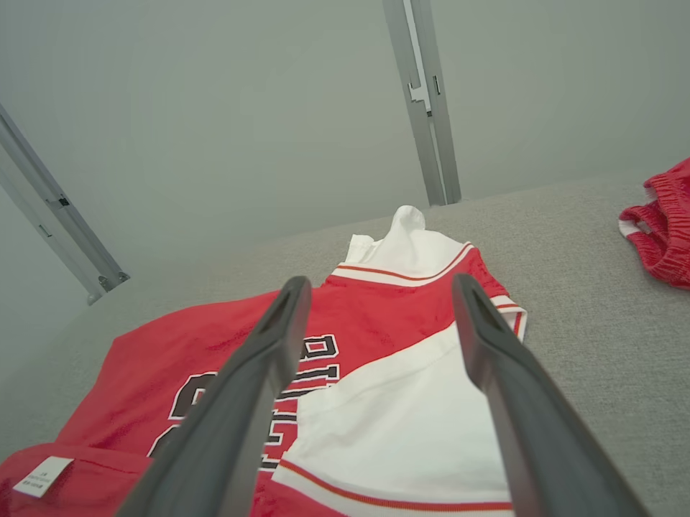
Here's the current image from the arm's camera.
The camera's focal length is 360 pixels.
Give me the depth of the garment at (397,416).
Approximately 0.228m.
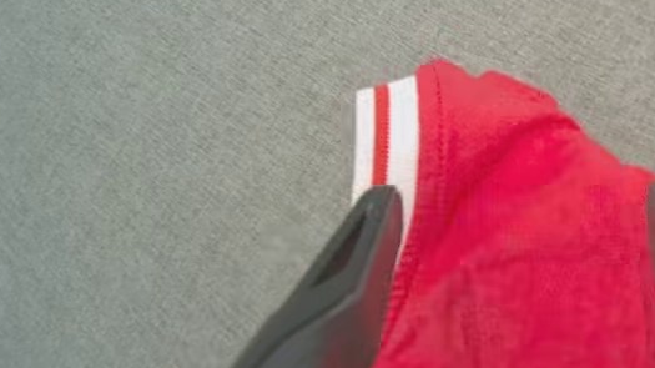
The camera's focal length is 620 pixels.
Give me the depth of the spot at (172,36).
Approximately 0.271m.
